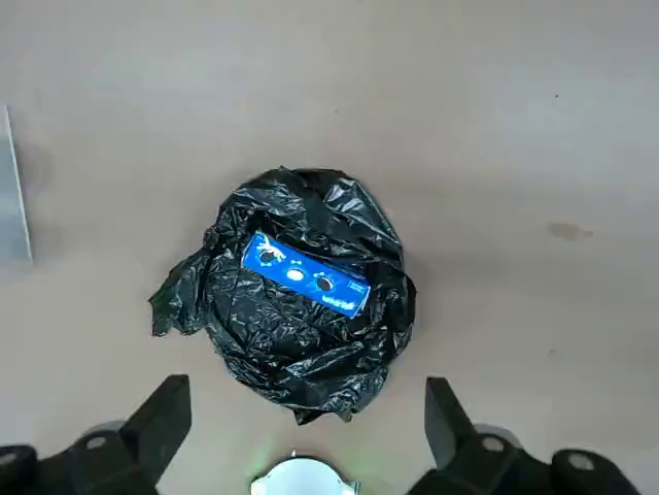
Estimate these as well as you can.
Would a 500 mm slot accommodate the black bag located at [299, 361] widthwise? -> Yes.
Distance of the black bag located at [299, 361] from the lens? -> 639 mm.
